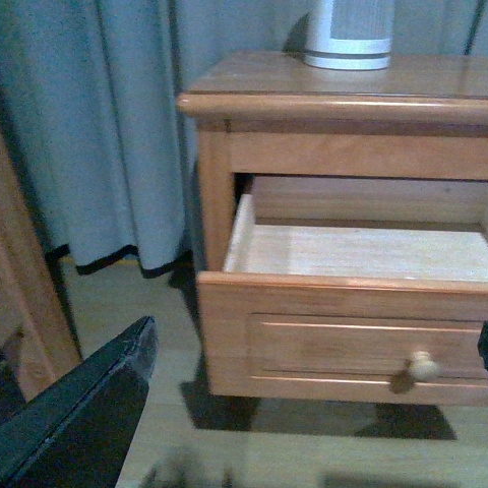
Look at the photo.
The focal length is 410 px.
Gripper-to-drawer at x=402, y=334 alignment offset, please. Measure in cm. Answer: right: 9 cm; down: 15 cm
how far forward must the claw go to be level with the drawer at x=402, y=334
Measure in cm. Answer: roughly 17 cm
